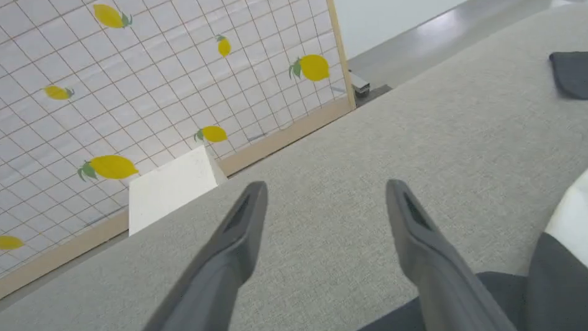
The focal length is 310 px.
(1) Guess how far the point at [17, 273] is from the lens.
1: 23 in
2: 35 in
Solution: 2: 35 in
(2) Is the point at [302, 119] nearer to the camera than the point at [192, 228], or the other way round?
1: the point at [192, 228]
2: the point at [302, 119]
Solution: 1: the point at [192, 228]
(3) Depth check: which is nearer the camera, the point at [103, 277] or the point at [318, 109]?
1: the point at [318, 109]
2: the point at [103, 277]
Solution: 2: the point at [103, 277]
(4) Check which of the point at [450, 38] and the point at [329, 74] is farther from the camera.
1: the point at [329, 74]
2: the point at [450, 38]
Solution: 2: the point at [450, 38]
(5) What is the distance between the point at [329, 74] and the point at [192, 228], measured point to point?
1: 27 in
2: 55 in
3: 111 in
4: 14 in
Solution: 1: 27 in
